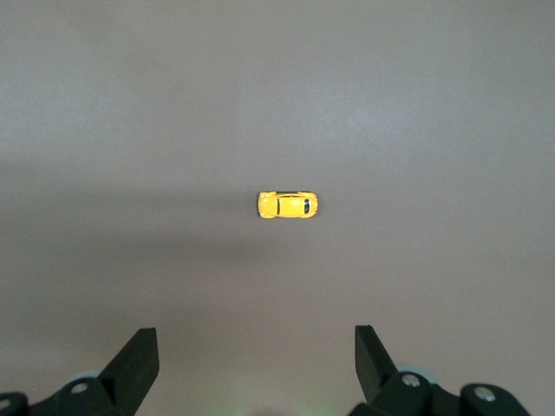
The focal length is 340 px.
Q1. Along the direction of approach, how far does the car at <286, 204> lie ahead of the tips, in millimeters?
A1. 428

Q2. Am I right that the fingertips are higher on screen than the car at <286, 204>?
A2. no

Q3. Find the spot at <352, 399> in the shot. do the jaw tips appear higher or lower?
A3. higher

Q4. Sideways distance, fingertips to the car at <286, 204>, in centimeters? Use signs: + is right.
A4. 3

